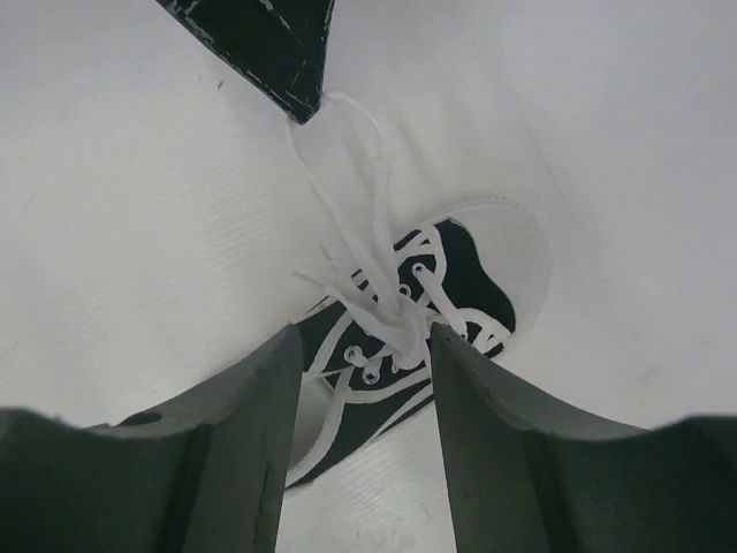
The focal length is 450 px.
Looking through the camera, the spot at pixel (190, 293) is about 272mm away.
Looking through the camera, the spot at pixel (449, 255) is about 245mm away.
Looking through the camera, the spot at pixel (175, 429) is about 66mm away.
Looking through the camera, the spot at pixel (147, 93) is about 280mm away.
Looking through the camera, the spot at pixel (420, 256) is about 238mm away.
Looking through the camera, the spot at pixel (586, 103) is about 308mm away.
